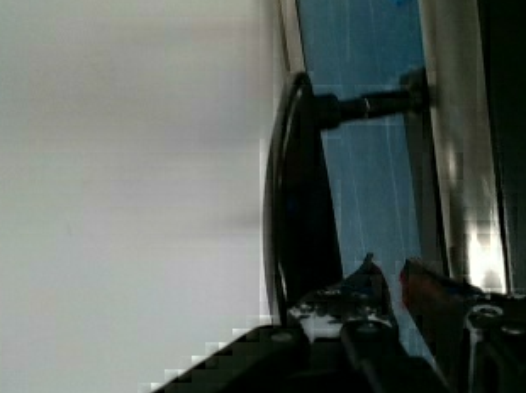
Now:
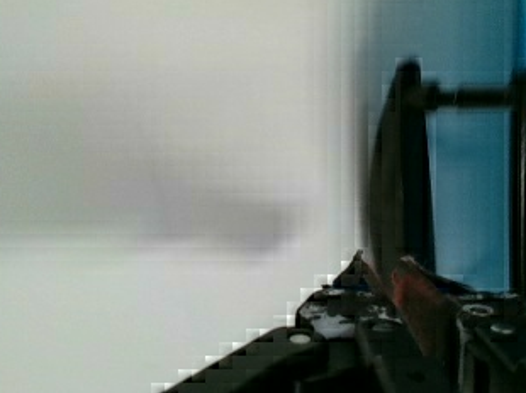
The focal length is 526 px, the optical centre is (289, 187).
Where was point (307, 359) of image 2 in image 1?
on the gripper
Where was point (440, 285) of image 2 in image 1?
on the gripper
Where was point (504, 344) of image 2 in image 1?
on the gripper
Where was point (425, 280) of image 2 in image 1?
on the gripper
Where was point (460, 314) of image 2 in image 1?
on the gripper
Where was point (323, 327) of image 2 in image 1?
on the gripper
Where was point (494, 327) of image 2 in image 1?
on the gripper
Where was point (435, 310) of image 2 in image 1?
on the gripper
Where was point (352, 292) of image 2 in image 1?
on the gripper
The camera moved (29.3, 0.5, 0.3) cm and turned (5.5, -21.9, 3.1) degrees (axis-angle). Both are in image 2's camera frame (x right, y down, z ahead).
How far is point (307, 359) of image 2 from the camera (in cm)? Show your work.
In image 1: it moves with the camera, so can't triangulate
Depth by eye ≈ 10.6 cm
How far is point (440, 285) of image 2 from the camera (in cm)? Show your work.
In image 1: it moves with the camera, so can't triangulate
Depth by eye ≈ 15.0 cm
